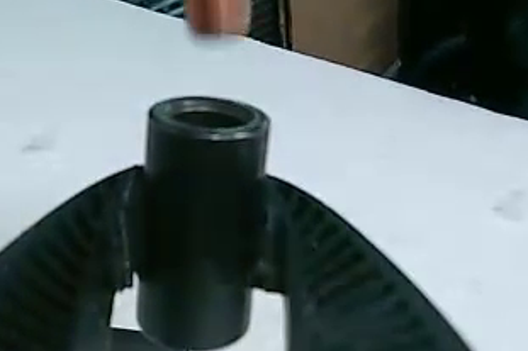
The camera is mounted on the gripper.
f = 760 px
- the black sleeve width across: 2.1 centimeters
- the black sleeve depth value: 11.8 centimeters
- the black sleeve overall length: 4.1 centimeters
